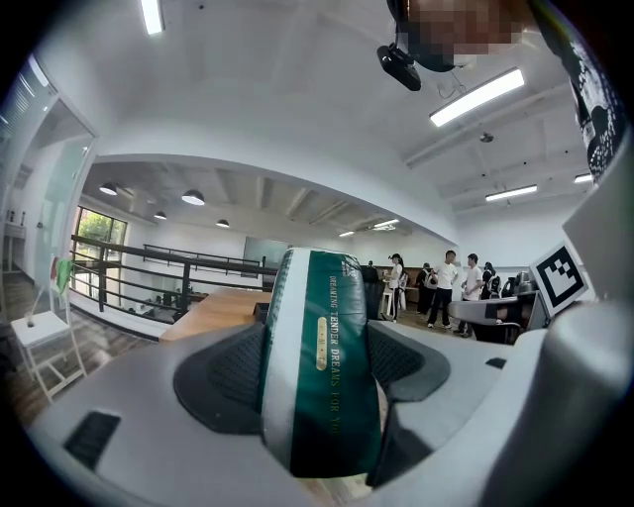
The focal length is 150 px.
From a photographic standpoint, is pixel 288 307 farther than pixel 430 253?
No

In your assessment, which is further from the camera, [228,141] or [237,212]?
[237,212]

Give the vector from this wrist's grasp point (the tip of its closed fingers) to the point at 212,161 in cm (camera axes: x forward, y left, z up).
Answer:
(129.8, 122.7, 111.2)

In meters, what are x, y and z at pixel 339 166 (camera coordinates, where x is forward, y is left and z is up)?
(2.022, -0.350, 1.247)

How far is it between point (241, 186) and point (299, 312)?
594.1 cm

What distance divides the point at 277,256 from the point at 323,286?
718.5 centimetres

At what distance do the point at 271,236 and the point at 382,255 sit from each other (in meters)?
4.926

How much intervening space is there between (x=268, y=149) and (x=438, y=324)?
489.5cm

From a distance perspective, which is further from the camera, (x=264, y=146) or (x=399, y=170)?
(x=399, y=170)

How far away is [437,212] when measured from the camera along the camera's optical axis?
3.071 m

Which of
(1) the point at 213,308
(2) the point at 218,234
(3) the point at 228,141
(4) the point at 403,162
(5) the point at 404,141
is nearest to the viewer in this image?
(1) the point at 213,308

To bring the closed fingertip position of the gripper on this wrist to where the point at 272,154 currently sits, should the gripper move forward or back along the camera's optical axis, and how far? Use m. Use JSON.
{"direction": "forward", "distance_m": 1.534}

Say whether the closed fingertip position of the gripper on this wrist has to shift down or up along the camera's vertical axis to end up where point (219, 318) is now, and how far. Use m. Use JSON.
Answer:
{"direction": "down", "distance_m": 0.289}

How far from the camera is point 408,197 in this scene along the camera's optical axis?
2622 mm

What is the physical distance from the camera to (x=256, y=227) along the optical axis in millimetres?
6474

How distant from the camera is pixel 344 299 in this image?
0.094m

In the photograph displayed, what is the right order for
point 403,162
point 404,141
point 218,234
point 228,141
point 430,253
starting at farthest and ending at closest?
point 218,234, point 430,253, point 403,162, point 404,141, point 228,141

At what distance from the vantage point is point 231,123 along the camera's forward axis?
145.8 centimetres

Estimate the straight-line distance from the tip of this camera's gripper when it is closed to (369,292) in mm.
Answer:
1720

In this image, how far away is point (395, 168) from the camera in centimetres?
257.0

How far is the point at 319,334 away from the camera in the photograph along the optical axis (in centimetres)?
7.9

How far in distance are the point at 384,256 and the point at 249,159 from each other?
5.746 meters

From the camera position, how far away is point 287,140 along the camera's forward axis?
174.7cm

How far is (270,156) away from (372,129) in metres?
2.075

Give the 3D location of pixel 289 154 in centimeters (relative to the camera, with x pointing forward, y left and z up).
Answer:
(173.4, 33.5, 125.2)

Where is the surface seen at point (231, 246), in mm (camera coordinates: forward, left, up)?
(6154, 3754, 225)

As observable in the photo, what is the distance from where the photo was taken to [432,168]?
8.809ft
